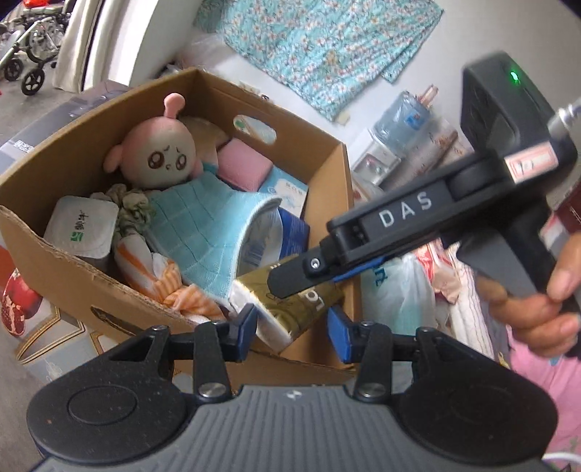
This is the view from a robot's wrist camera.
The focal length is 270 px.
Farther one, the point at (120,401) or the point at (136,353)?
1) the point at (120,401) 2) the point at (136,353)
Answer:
2)
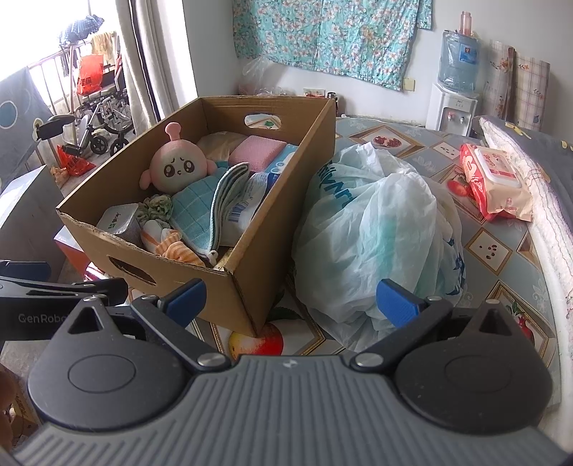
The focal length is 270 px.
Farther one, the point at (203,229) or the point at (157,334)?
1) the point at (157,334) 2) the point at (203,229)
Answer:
2)
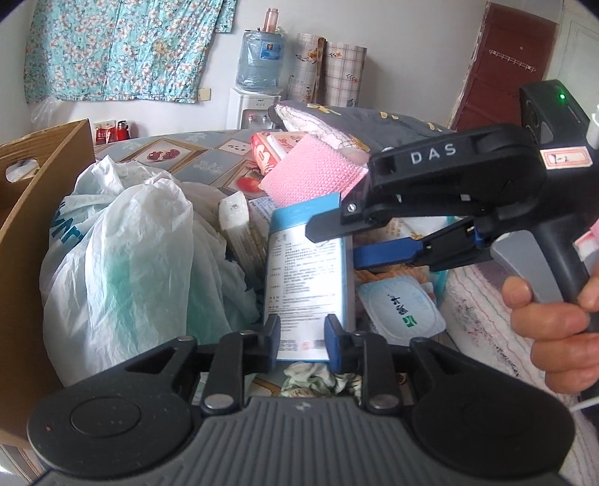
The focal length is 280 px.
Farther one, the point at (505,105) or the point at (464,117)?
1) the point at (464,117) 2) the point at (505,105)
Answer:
1)
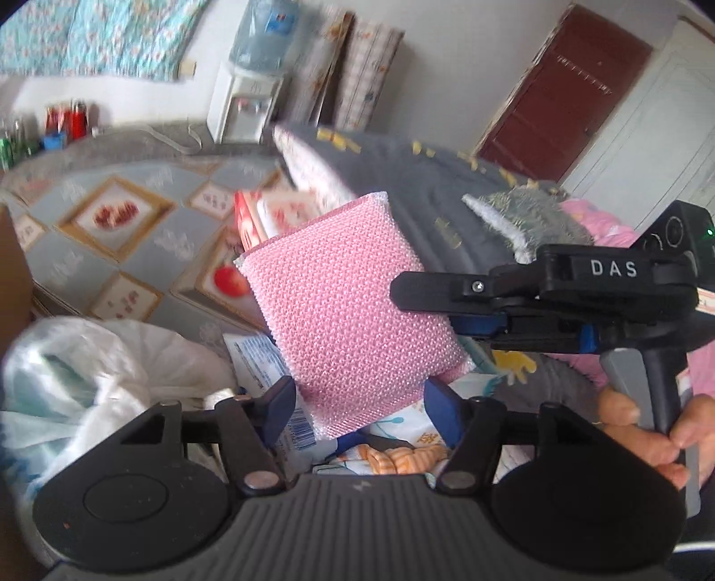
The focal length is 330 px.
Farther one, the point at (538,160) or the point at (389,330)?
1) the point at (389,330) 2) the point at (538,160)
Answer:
2)
